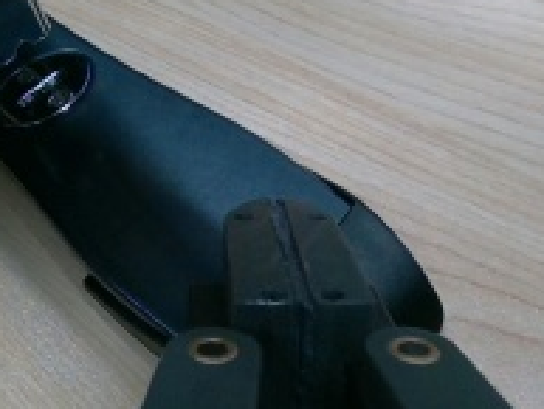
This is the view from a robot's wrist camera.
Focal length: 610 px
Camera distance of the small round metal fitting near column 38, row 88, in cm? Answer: The camera is 15.2 cm from the small round metal fitting near column 38, row 88.
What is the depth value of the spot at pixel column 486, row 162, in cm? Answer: Looks like 14.6 cm.
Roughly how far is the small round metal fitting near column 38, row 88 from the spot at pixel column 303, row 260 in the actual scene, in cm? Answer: Best guess: 10.4 cm.
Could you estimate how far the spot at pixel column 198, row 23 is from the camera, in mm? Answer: Its depth is about 186 mm.
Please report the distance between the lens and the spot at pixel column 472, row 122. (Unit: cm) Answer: It's 15.3 cm away.
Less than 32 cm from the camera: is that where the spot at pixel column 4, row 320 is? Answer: Yes.
